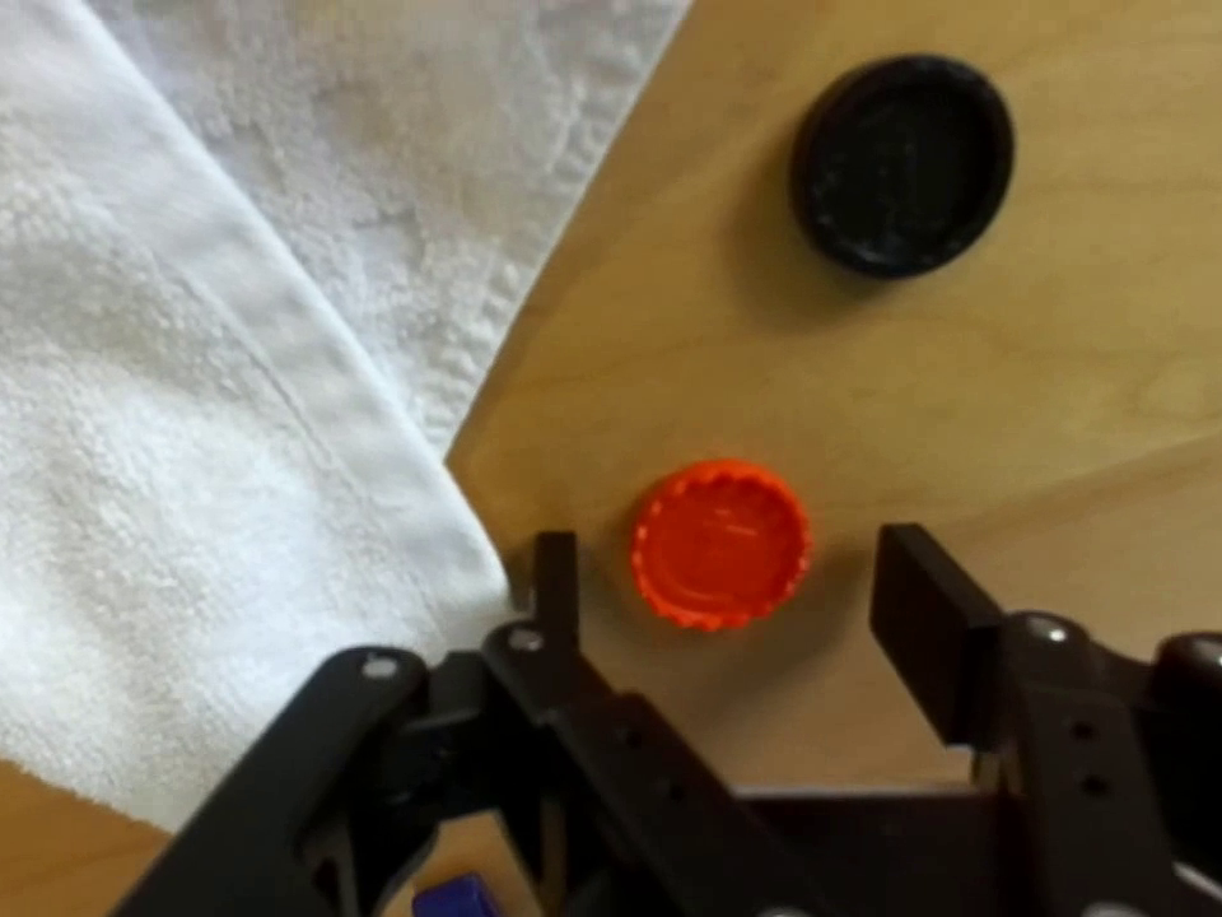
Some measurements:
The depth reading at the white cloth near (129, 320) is 128 mm.
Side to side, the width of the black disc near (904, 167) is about 31 mm.
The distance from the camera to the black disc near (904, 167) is 134 mm.
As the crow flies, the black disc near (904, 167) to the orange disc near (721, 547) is 67 mm.
